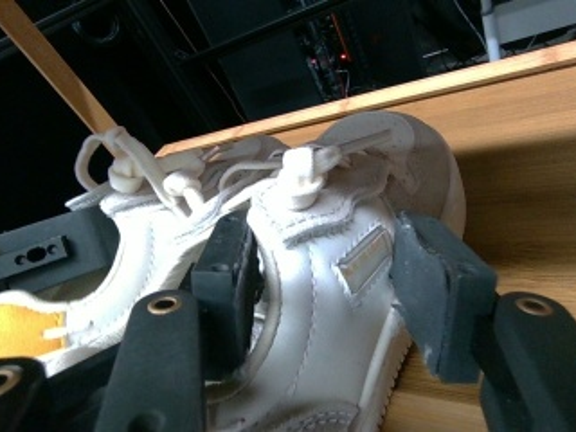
### depth from camera for pixel (166,204)
I need it in cm. Tell me briefly.
13.8 cm, roughly.

### distance from camera to pixel (490,200), in cm? Answer in a sentence.
It's 16.0 cm away.

### How much further away from here is pixel (292,252) than pixel (481,276), in cm? Tell me briefly.
Around 2.1 cm deeper.

### how far between pixel (139,155) and pixel (481,276)
I need it in cm. Tell me briefly.
Straight line: 12.0 cm.

### Depth to pixel (139,155), please. I need it in cm. Tell me briefly.
Approximately 14.3 cm.

